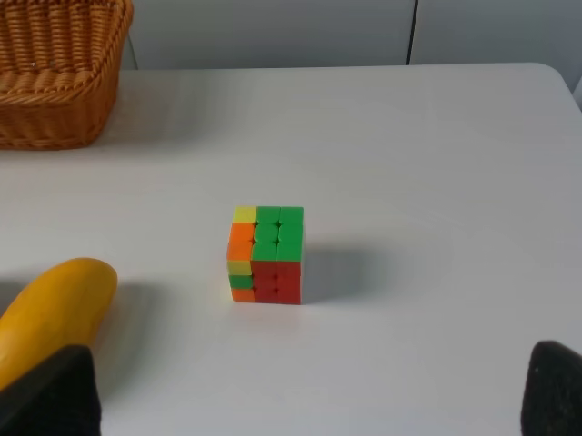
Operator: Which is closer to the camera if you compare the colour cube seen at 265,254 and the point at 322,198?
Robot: the colour cube seen at 265,254
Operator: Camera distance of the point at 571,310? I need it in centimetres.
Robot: 42.5cm
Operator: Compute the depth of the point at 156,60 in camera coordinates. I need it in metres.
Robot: 0.715m
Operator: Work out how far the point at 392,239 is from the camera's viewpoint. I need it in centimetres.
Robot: 47.8cm
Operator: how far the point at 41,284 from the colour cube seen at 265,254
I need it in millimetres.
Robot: 159mm
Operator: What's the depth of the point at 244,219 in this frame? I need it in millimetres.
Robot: 420mm
